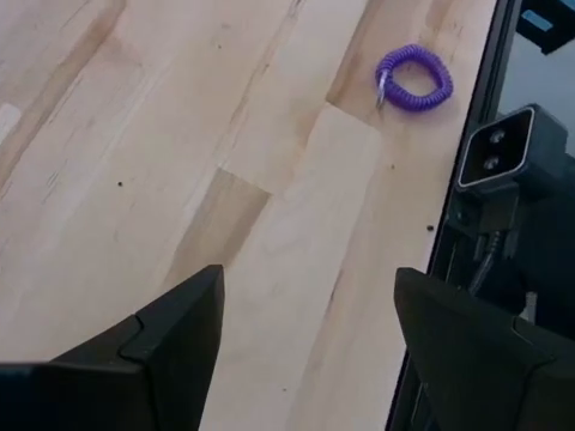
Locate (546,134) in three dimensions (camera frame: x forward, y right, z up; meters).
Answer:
(0.209, 0.137, 0.043)

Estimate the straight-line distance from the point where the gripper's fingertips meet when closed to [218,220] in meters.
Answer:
0.10

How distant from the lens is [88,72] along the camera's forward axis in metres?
0.20

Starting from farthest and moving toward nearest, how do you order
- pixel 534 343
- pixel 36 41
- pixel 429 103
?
pixel 429 103
pixel 36 41
pixel 534 343

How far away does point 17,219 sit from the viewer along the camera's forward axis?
169 millimetres

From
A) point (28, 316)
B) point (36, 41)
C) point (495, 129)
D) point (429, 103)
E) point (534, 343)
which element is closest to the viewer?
point (534, 343)

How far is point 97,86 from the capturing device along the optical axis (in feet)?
0.64

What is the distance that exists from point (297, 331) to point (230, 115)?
4.77 inches

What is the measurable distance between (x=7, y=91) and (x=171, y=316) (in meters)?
0.17

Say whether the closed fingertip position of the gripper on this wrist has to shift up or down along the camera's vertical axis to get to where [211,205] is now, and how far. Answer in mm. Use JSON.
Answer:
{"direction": "up", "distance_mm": 25}

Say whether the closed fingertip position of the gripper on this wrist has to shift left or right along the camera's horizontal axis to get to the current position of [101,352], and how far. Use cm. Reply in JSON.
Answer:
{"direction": "left", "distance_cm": 3.5}

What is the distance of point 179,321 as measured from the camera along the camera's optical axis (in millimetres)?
71

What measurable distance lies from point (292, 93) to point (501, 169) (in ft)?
0.40

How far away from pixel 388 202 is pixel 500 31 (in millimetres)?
181

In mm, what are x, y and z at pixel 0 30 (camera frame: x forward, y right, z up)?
(186, -142, 92)

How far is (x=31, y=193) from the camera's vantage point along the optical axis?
174mm

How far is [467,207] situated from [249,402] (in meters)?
0.17

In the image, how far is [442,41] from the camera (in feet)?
0.92

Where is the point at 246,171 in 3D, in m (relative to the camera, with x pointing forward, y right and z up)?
(0.209, -0.022, 0.024)

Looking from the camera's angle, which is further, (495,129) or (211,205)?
(495,129)

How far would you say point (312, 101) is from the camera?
9.18 inches

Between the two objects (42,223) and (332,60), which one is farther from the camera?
(332,60)

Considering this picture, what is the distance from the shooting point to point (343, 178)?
0.746ft

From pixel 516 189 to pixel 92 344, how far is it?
0.21 meters

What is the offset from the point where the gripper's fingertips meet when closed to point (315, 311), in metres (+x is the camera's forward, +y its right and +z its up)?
(0.093, 0.009, -0.030)

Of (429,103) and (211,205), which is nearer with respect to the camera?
(211,205)

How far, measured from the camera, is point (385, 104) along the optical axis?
25.0cm
